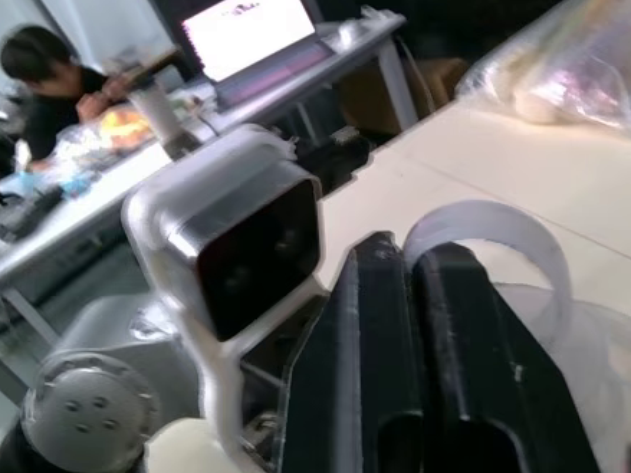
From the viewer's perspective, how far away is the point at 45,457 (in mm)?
245

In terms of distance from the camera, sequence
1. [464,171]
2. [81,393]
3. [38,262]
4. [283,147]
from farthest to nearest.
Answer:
[38,262] → [464,171] → [81,393] → [283,147]

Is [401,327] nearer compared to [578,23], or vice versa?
[401,327]

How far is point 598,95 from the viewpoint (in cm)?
54.2

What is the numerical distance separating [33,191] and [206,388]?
1.51 metres

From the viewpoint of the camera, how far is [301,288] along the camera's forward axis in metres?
0.16

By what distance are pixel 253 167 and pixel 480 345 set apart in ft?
0.29

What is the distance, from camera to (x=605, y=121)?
0.54m

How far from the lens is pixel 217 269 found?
0.14m

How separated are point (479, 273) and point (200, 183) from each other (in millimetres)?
80

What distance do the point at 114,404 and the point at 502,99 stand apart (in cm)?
56.9

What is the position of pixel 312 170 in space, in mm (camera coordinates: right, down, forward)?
(-1, -18, 158)

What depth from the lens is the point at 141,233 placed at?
0.457 feet

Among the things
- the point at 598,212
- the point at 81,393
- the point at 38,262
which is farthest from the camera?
the point at 38,262

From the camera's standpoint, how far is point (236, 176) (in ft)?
0.46

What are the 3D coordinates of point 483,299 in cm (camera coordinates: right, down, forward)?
(2.2, 0.8, 7.3)

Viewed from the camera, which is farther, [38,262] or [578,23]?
[38,262]

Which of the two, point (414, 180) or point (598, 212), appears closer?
point (598, 212)

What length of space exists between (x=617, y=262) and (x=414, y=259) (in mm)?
386

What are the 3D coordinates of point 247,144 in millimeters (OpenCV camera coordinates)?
(-17, -23, 144)

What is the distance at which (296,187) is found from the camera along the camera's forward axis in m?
0.14

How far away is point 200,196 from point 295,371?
0.08 meters

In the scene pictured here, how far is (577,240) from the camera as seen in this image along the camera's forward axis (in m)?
0.46
